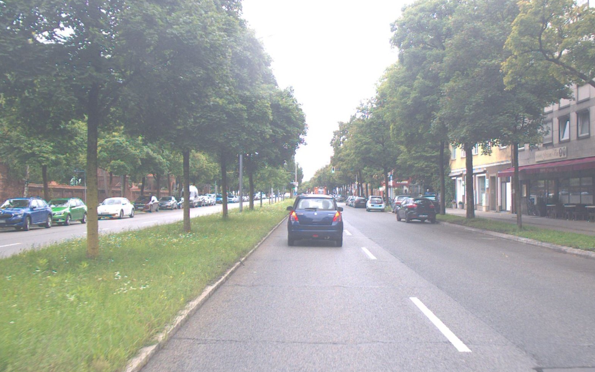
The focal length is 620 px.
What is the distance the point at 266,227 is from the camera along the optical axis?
77.3 feet

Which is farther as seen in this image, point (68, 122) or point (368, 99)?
point (368, 99)

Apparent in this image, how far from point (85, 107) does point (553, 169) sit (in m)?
30.7

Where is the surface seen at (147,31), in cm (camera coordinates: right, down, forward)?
(-249, -246, 1041)

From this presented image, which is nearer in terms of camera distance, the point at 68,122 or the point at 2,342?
the point at 2,342

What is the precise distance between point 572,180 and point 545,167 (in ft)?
5.31

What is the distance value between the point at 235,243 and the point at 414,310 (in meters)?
7.50

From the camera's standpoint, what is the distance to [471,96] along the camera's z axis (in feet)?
84.9

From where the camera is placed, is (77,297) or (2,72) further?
(2,72)

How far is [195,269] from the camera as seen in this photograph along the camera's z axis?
10.2m

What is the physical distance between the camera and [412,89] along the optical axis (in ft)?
111

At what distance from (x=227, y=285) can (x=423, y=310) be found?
3.43 meters

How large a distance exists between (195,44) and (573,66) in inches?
487

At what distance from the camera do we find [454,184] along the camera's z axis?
5933 cm

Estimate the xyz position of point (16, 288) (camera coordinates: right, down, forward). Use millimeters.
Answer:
(-3781, 1321, 8496)

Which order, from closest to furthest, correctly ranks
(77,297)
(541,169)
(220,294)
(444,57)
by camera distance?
(77,297)
(220,294)
(444,57)
(541,169)

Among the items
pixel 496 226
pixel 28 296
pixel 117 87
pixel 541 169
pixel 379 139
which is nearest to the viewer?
pixel 28 296

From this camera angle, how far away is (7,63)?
36.5ft

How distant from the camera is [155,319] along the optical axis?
637cm

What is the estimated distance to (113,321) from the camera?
616 cm

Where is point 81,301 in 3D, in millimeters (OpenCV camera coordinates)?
(-2512, 1286, 7311)

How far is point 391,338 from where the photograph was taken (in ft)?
22.0

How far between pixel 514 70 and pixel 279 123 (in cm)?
1148
